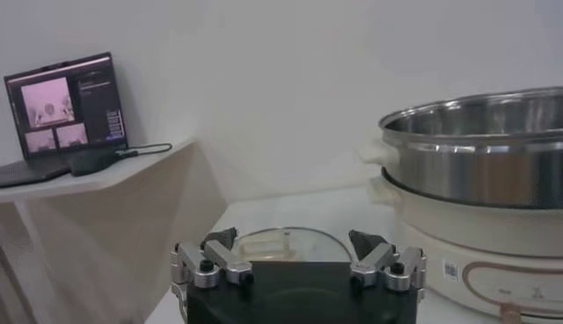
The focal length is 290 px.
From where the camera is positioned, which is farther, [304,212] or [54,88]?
[54,88]

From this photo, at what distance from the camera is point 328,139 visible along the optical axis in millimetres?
761

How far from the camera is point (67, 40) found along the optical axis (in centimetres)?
80.0

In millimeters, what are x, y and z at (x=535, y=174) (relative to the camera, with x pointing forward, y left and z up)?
(266, -234, -11)

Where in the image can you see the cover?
(281, 243)

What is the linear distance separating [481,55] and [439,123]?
0.990 ft

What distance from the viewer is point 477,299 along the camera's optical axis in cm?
33.5

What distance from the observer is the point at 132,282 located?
0.976 m

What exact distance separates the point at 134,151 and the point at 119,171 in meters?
0.138

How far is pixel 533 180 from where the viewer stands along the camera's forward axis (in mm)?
268

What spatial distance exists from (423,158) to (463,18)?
519 mm

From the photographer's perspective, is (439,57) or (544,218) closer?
(544,218)

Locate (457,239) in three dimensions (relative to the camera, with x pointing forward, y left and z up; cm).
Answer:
(33.1, -20.2, -8.7)

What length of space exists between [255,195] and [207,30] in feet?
1.494

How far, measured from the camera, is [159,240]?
0.918 metres

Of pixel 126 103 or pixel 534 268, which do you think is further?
pixel 126 103

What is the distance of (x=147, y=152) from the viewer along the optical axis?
0.662 m

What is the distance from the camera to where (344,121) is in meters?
0.743
